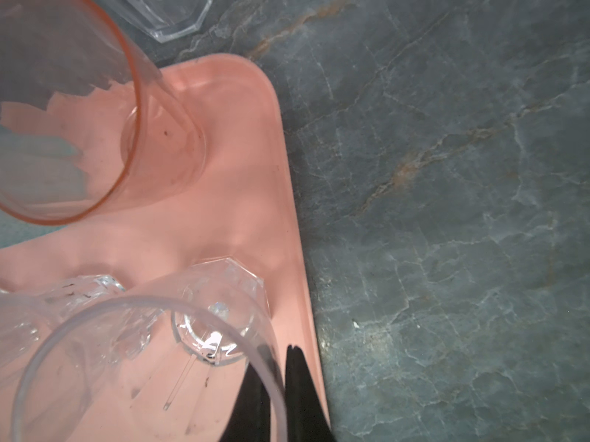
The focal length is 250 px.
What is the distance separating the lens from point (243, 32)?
5.79 inches

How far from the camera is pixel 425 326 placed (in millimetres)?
160

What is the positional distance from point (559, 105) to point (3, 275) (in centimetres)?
37.1

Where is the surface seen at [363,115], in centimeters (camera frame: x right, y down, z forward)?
(4.0, -5.8, 15.0)

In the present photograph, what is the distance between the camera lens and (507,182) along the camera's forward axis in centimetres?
15.1

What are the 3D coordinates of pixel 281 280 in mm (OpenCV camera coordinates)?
(-9, 35, 156)

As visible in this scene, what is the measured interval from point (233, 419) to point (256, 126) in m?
0.13

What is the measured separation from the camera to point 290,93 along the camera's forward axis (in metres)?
0.15

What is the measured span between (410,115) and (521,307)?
124 millimetres

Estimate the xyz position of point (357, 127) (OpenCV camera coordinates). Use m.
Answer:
(0.036, -0.052, 0.150)

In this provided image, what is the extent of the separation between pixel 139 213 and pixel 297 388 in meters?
0.14

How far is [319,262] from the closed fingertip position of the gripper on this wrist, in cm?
7.3

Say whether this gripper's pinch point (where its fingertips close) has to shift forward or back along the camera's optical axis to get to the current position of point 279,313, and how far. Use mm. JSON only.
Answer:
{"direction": "forward", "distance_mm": 64}

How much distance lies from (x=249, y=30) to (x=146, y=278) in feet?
0.53

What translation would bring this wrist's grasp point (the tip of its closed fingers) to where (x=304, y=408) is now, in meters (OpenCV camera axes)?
(0.011, -0.004, -0.029)

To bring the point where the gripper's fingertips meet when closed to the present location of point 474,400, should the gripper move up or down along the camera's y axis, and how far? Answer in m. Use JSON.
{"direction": "down", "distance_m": 0.054}

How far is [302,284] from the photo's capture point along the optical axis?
154 mm

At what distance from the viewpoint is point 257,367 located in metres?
0.08

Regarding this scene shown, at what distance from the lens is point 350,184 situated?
0.504 feet

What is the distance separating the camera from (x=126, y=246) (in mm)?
160

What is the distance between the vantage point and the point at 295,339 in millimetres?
160

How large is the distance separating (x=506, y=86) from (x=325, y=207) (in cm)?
11.6
